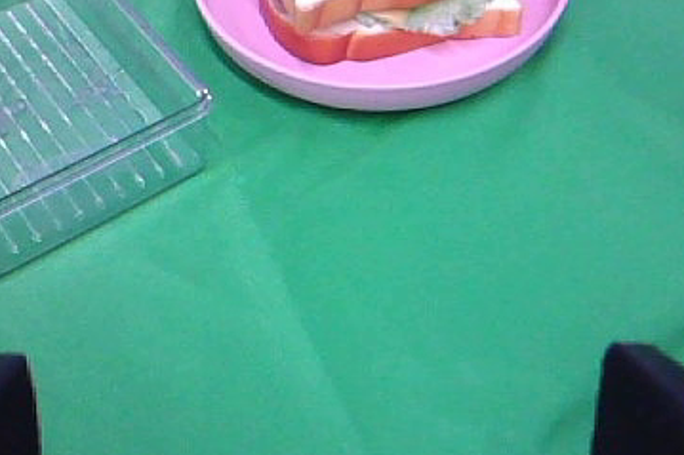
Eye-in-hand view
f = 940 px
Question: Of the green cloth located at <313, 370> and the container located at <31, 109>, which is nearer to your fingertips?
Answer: the green cloth

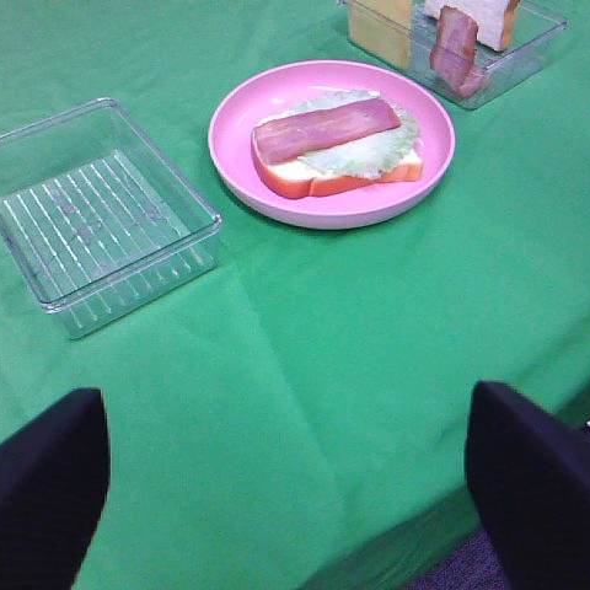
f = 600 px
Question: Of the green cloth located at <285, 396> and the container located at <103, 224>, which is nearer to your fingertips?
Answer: the green cloth

